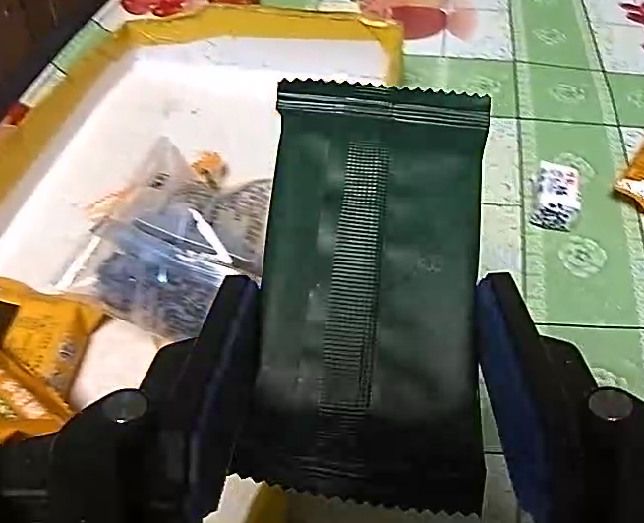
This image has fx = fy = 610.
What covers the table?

A green and white patterned tablecloth with some red designs covers it.

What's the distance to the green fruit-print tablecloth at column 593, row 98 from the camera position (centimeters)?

About 32.6 centimetres.

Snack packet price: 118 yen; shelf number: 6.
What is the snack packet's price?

The snack packet costs 118 yen.

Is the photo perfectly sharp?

No, it looks somewhat soft and grainy, with little fine detail.

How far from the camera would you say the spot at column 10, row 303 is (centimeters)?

About 23.7 centimetres.

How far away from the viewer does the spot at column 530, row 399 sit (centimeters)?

About 8.4 centimetres.

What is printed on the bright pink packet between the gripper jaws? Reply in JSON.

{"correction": "The packet between the jaws is dark green, not bright pink", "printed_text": null}

